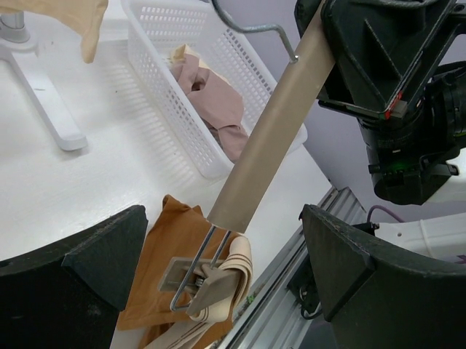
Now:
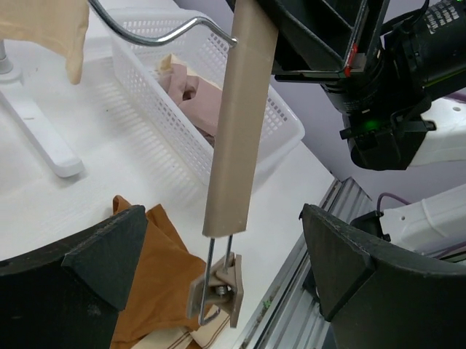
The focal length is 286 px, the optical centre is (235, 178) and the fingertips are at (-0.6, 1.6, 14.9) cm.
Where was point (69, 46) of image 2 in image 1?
[87, 24]
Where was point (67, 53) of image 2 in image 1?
[84, 31]
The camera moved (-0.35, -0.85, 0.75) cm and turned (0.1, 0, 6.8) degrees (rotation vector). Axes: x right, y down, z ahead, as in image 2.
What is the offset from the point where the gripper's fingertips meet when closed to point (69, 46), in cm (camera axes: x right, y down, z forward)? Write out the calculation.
Same point in image 1: (87, 24)
Lens distortion: small
With the camera's turn undone = (87, 24) rotated by (-0.1, 0, -6.8) degrees = (70, 43)
Disparity in y = 43 - 46 = -3 px, too small to triangulate
Depth ≈ 27.2 cm
Right of the camera ≈ -16.0 cm
Down from the camera ≈ -12.8 cm
From the fingertips = (right, down, depth) - fingertips = (-16.0, -12.8, 27.2) - (-0.6, 1.6, 14.9) = (-15.4, -14.4, 12.3) cm
If I closed now, would that point be between the fingertips? no
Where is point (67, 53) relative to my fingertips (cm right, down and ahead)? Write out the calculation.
Same point in image 1: (84, 31)
Lens distortion: small
With the camera's turn undone = (84, 31) rotated by (-0.1, 0, -6.8) degrees = (68, 51)
Disparity in y = 51 - 53 = -2 px, too small to triangulate
Depth ≈ 27.9 cm
Right of the camera ≈ -16.6 cm
Down from the camera ≈ -12.4 cm
From the fingertips = (right, down, depth) - fingertips = (-16.6, -12.4, 27.9) - (-0.6, 1.6, 14.9) = (-16.0, -14.0, 13.0) cm
If I closed now, would that point be between the fingertips? no
